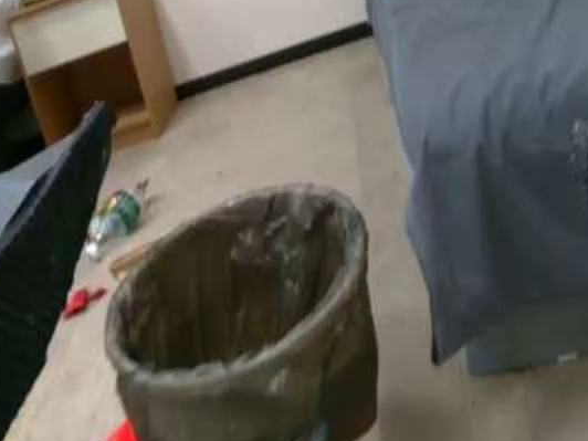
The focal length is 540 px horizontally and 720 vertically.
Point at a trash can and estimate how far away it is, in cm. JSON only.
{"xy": [252, 402], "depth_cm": 39.4}
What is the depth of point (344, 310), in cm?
42.6
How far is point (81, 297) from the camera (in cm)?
110.4
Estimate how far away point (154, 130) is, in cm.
180.8
